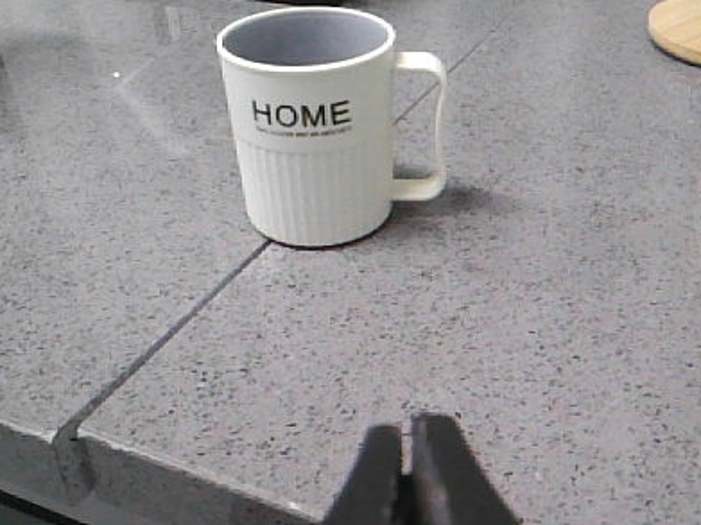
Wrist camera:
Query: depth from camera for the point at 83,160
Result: approximately 53.4 centimeters
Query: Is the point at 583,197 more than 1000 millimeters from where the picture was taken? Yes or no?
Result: no
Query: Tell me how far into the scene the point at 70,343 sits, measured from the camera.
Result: approximately 39.3 centimeters
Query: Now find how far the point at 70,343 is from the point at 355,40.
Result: approximately 19.6 centimeters
